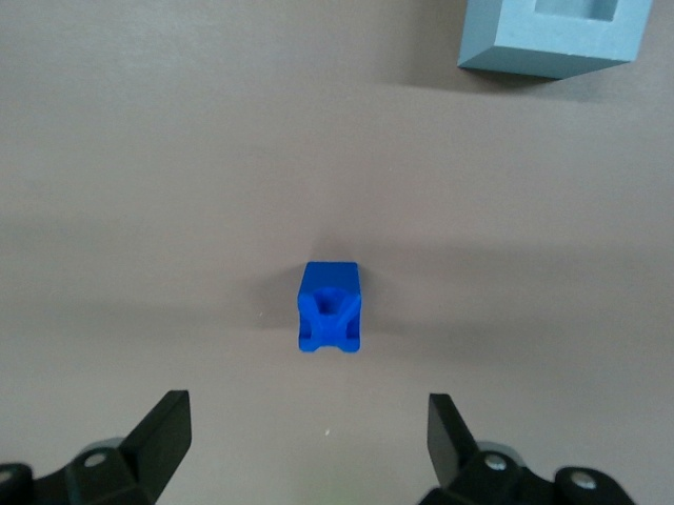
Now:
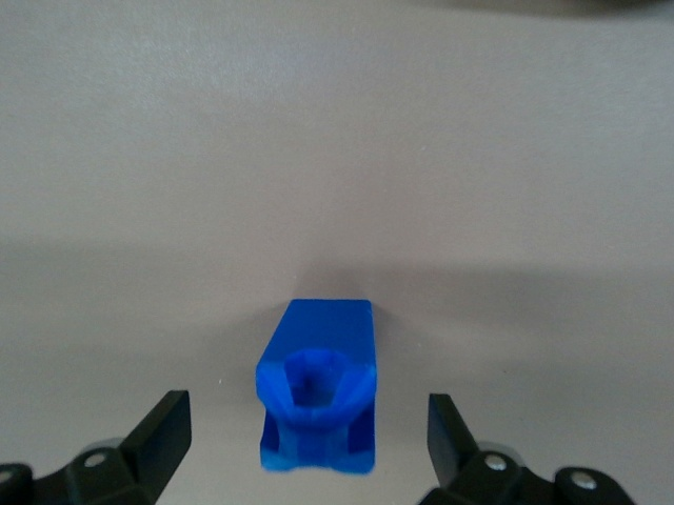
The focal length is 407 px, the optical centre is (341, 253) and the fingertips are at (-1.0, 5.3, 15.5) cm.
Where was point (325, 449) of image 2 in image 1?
[335, 336]
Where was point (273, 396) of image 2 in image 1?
[307, 309]
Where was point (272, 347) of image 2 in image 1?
[303, 286]
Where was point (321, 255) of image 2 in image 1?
[329, 231]
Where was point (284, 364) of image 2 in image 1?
[313, 294]
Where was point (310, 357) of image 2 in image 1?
[324, 291]
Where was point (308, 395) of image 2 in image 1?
[325, 310]
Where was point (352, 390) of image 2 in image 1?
[348, 306]
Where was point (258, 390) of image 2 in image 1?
[299, 306]
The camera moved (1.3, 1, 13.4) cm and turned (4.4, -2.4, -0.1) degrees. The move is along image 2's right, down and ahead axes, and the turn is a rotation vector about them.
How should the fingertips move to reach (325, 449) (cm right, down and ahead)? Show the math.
Same point in image 1: (335, 336)
Lens distortion: small
Corrected for the turn = (335, 336) rotated by (-4.4, 2.4, 0.1) degrees = (352, 369)
Disparity in y = 369 − 449 = -80 px
Pixels from centre = 369 − 253 = 116 px
Depth = (focal length × move down − pixels from centre × move ahead) ÷ disparity = (407 × 1 − 116 × 13.4) ÷ (-80) = (407 − 1554.4) ÷ (-80) = -1147.4 ÷ (-80) = 14.3 cm
Right of the camera = (x − centre x) × depth ÷ focal length = (325 − 341) × 14.3 ÷ 407 = -0.6 cm
Down from the camera = (y − centre y) × depth ÷ focal length = (449 − 253) × 14.3 ÷ 407 = 6.9 cm
Offset = (right, down, depth) − fingertips = (-0.6, 6.9, 14.3) − (-1.0, 5.3, 15.5) = (0.4, 1.6, -1.2) cm
If I closed now, would that point be between the fingertips? maybe
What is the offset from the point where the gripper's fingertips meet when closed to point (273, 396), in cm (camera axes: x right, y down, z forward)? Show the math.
Same point in image 1: (307, 309)
Lens distortion: small
Corrected for the turn = (307, 309) rotated by (-4.4, 2.4, 0.1) degrees = (324, 341)
Disparity in y = 341 − 396 = -55 px
Pixels from centre = 341 − 253 = 88 px
Depth = (focal length × move down − pixels from centre × move ahead) ÷ disparity = (407 × 1 − 88 × 13.4) ÷ (-55) = (407 − 1179.2) ÷ (-55) = -772.2 ÷ (-55) = 14.0 cm
Right of the camera = (x − centre x) × depth ÷ focal length = (273 − 341) × 14.0 ÷ 407 = -2.3 cm
Down from the camera = (y − centre y) × depth ÷ focal length = (396 − 253) × 14.0 ÷ 407 = 4.9 cm
Offset = (right, down, depth) − fingertips = (-2.3, 4.9, 14.0) − (-1.0, 5.3, 15.5) = (-1.3, -0.4, -1.5) cm
If I closed now, would that point be between the fingertips? yes
